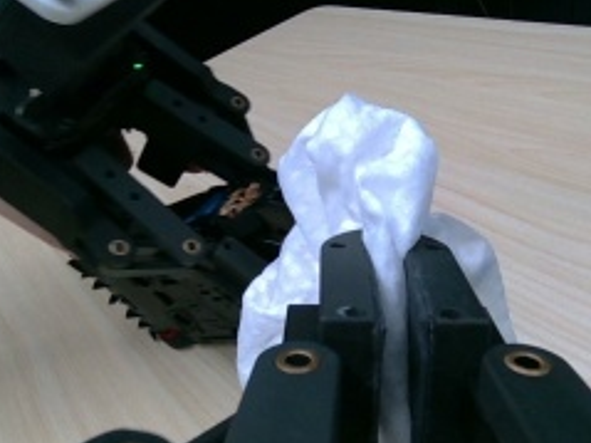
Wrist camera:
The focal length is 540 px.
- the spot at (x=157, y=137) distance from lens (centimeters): 20.5
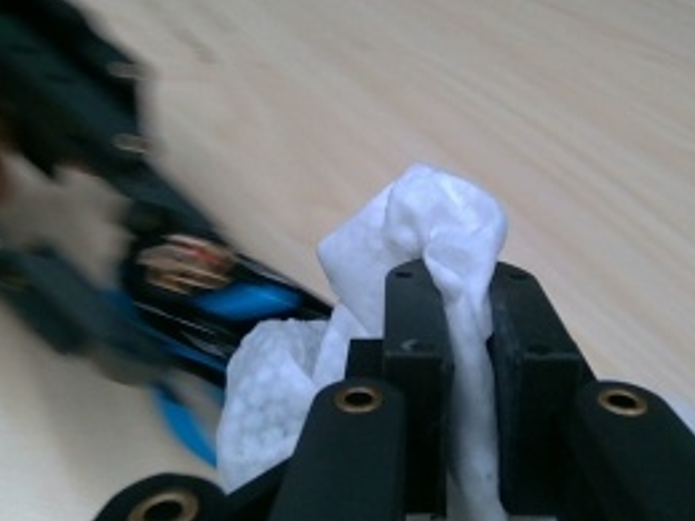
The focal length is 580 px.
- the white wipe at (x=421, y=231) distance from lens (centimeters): 8.9
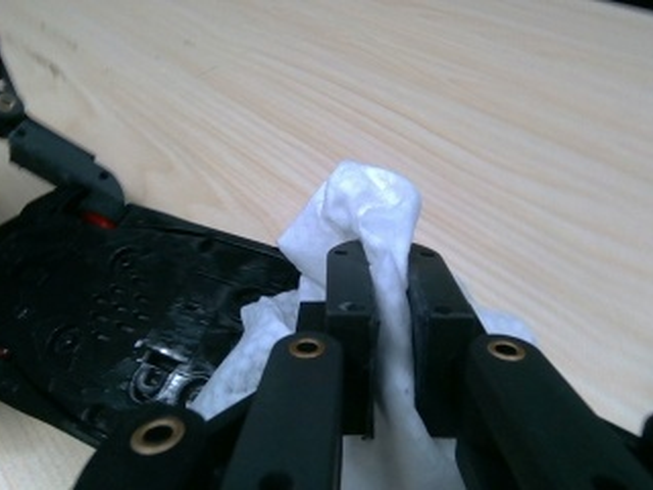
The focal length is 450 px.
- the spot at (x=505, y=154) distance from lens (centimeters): 21.8
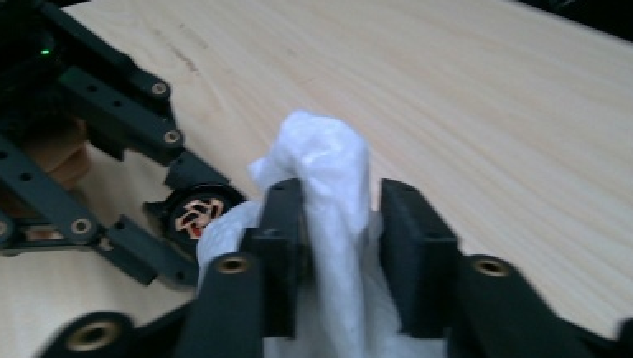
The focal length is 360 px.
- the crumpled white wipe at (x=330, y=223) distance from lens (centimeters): 8.3
